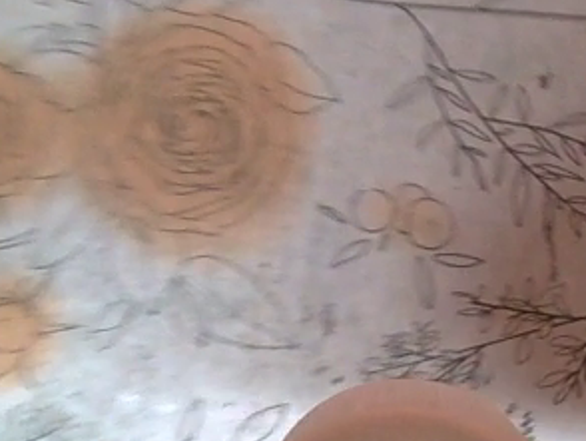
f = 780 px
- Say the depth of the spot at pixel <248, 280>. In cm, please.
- Its depth is about 14.7 cm.
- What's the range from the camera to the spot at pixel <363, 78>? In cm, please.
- Its depth is about 14.2 cm.
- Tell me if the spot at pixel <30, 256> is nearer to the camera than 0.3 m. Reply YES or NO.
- YES
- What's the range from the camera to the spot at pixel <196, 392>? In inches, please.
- That's 5.9 in.
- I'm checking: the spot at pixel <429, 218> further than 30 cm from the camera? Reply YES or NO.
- NO
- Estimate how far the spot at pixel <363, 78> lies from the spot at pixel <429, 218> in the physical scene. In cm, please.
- ~2.8 cm
